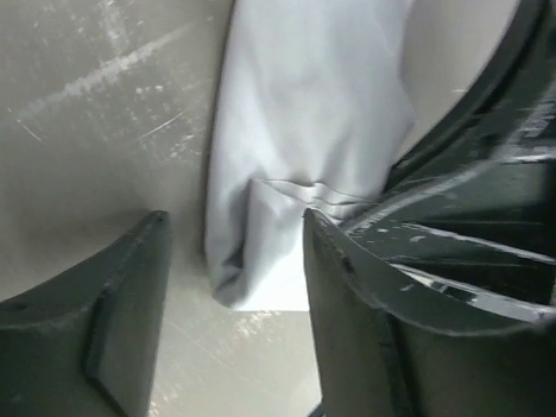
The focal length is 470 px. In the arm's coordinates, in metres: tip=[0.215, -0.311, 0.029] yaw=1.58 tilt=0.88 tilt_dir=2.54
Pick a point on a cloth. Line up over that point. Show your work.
Cloth: pixel (314, 117)
Spot straight below the gripper: (212, 211)
Offset right in the image ≈ 0.043 m
Offset up in the image ≈ 0.031 m
Image right, in the arm's axes = (cos(yaw), sin(yaw)) = (cos(1.58), sin(1.58)) = (-0.009, 1.000)
Image up, in the arm's axes = (-sin(yaw), cos(yaw)) = (-1.000, -0.009)
Move = offset right × image right + offset up × image up = 0.043 × (-0.009, 1.000) + 0.031 × (-1.000, -0.009) = (-0.031, 0.043) m
Goal = tip + move = (0.215, -0.311) + (-0.031, 0.043) = (0.184, -0.268) m
Length of the move = √((-0.031)² + 0.043²) = 0.053 m
Lined up before moving (within 0.02 m)? 0.053 ≥ 0.02, so no
